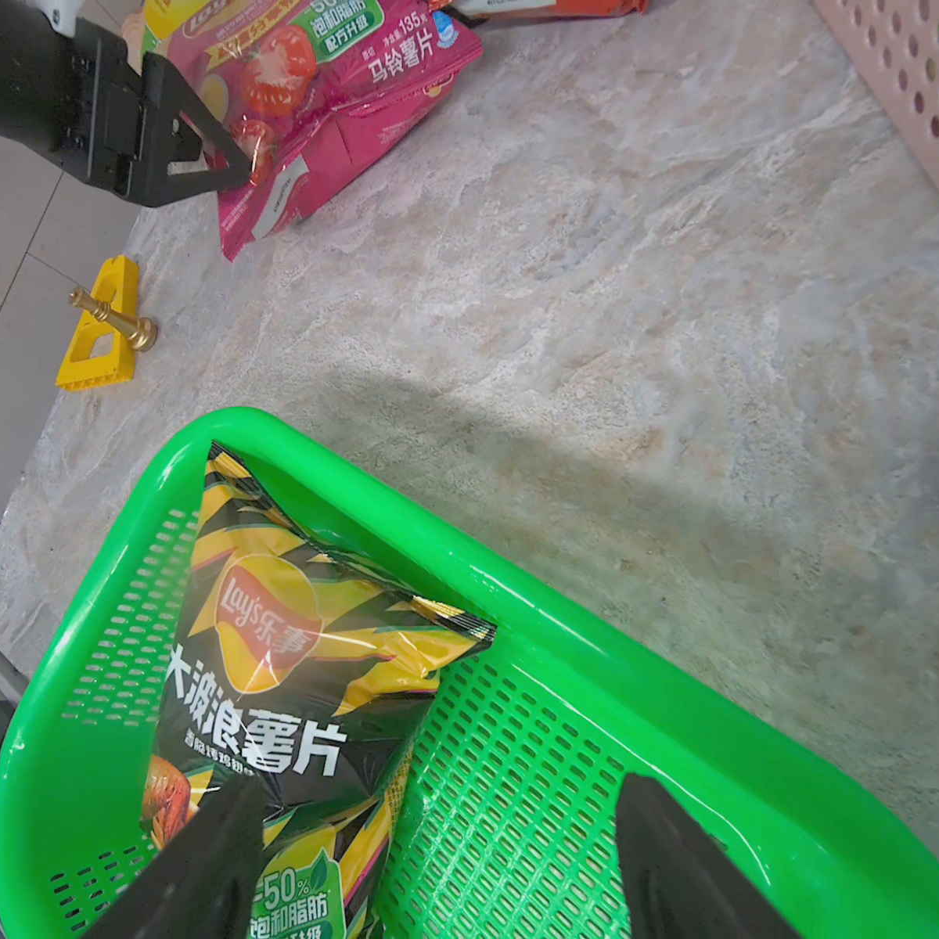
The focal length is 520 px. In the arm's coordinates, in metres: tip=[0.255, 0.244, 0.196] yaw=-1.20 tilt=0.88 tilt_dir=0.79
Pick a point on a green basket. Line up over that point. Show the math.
Green basket: pixel (563, 712)
Going straight down, the gripper lands at: (608, 730)
Gap right in the picture ≈ -0.021 m
Gap up in the picture ≈ 0.006 m
Picture right, in the arm's axes = (cos(yaw), sin(yaw)) = (cos(-1.20), sin(-1.20)) = (0.362, -0.932)
Picture up, in the arm's axes = (-sin(yaw), cos(yaw)) = (0.932, 0.362)
Move = gap right · picture right + gap up · picture up = -0.021 · (0.362, -0.932) + 0.006 · (0.932, 0.362) = (-0.002, 0.022) m
Goal = tip + move = (0.255, 0.244) + (-0.002, 0.022) = (0.253, 0.266) m
Length of the move = √((-0.002)² + 0.022²) = 0.022 m
Lined up already (within 0.02 m)? 0.022 ≥ 0.02, so no
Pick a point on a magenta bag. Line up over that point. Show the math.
Magenta bag: pixel (317, 76)
Going straight down, the gripper lands at: (608, 730)
Gap right in the picture ≈ -0.142 m
Gap up in the picture ≈ 0.378 m
Picture right, in the arm's axes = (cos(yaw), sin(yaw)) = (cos(-1.20), sin(-1.20)) = (0.362, -0.932)
Picture up, in the arm's axes = (-sin(yaw), cos(yaw)) = (0.932, 0.362)
Move = gap right · picture right + gap up · picture up = -0.142 · (0.362, -0.932) + 0.378 · (0.932, 0.362) = (0.301, 0.269) m
Goal = tip + move = (0.255, 0.244) + (0.301, 0.269) = (0.556, 0.513) m
Length of the move = √(0.301² + 0.269²) = 0.404 m
Lined up already (within 0.02 m)? 0.404 ≥ 0.02, so no
